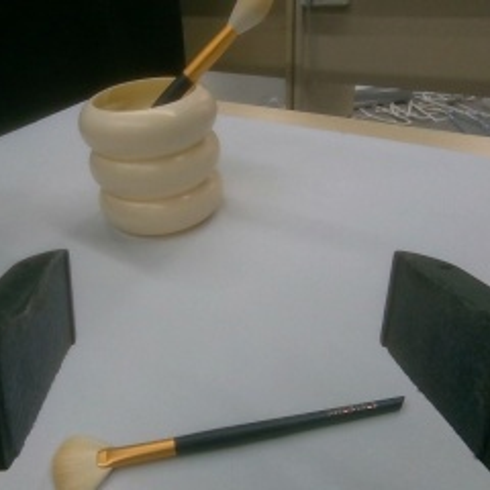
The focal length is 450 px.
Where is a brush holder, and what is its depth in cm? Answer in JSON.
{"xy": [154, 143], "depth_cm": 29.8}
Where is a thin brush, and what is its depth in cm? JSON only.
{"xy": [86, 458], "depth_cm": 19.7}
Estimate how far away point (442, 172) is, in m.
0.38
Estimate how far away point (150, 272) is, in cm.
31.3
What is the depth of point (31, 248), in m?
0.36
